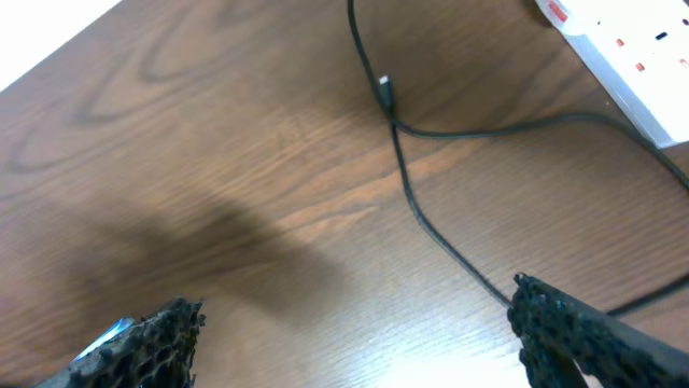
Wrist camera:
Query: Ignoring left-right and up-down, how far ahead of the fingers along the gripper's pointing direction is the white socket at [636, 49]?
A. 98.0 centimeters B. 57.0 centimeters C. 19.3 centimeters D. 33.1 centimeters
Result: C
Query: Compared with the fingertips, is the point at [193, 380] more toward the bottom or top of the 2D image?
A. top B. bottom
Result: B
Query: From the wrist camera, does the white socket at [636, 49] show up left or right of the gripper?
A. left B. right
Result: B
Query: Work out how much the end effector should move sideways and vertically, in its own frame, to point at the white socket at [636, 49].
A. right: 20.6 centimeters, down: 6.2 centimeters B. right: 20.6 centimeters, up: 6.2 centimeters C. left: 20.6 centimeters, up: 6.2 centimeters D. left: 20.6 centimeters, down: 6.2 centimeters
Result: B
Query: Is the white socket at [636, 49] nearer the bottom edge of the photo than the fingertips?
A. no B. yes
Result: A
